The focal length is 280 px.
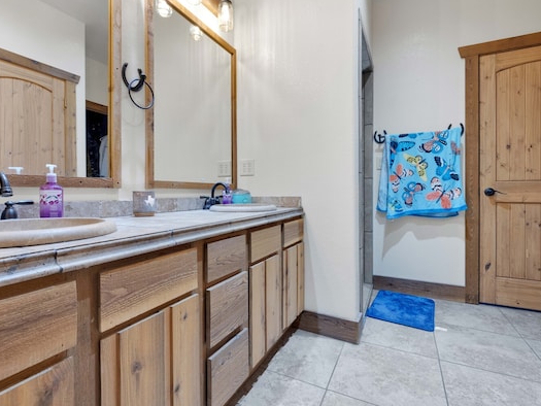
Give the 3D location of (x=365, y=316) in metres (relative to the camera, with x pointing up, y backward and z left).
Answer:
(-0.84, -2.12, -0.70)

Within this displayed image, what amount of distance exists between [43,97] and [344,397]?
5.83 ft

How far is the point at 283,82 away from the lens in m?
1.93

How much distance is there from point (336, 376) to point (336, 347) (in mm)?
278

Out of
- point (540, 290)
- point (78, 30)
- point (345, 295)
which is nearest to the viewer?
point (78, 30)

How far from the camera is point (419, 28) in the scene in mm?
2522

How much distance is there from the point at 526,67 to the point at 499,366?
2211 millimetres

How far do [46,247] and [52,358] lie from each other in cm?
23

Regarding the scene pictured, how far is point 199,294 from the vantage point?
3.21 ft

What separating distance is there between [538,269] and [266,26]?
2768 mm

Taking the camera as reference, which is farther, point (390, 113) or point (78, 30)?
point (390, 113)

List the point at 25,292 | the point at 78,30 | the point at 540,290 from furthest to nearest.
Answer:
the point at 540,290
the point at 78,30
the point at 25,292

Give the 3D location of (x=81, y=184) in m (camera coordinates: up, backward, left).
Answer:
(0.07, -1.15, 0.77)

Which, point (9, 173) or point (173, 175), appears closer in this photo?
point (9, 173)

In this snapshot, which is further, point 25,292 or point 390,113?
point 390,113

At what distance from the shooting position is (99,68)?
1.21 m

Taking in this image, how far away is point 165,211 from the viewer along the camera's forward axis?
1.53 metres

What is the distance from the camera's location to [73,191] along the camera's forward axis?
44.8 inches

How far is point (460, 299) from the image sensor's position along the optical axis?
7.99 ft

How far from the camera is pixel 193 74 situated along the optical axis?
1763 millimetres

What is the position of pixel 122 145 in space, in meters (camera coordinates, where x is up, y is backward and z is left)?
(0.27, -1.32, 0.70)

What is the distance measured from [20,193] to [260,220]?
91 cm

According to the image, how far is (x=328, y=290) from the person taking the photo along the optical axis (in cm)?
186
